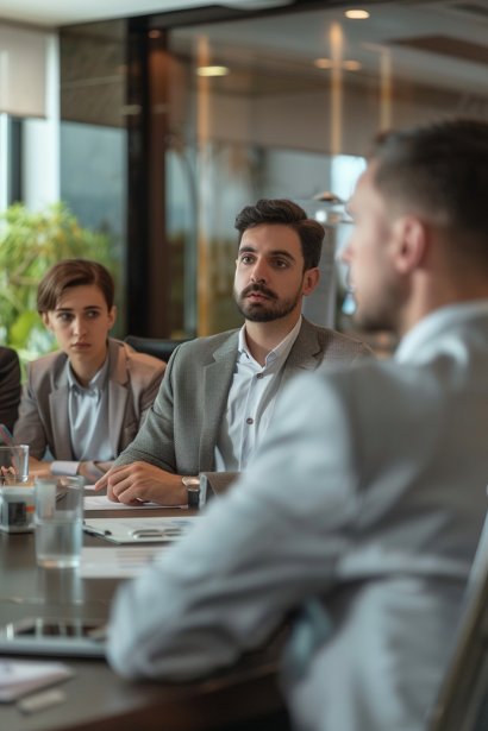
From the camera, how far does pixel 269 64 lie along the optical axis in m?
7.28

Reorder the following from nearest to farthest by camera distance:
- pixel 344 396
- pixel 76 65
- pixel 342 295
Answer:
pixel 344 396 → pixel 342 295 → pixel 76 65

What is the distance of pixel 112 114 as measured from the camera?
794cm

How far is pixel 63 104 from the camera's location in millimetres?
8055

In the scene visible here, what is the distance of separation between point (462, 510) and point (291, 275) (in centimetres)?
230

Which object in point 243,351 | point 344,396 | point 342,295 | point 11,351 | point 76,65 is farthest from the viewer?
point 76,65

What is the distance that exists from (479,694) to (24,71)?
7.18m

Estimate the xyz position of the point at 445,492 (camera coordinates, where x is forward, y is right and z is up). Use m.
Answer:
(1.37, 0.22, -0.14)

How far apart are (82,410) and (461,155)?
2.92 metres

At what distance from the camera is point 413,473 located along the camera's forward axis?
1.35 metres

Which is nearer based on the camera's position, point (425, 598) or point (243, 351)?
point (425, 598)

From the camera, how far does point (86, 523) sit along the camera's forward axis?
2578mm

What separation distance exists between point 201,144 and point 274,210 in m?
4.15

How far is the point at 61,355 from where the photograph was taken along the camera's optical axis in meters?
4.42

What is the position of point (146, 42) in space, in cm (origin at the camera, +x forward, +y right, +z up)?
(785, -61, 203)

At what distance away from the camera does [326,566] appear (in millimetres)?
1371

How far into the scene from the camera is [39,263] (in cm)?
753

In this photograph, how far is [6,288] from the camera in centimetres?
749

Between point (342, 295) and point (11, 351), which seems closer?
point (11, 351)

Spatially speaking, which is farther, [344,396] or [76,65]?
[76,65]

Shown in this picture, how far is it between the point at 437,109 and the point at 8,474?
4344mm

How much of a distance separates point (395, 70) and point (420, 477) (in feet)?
19.0

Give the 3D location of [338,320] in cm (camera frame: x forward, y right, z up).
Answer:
(669, 51, 24)
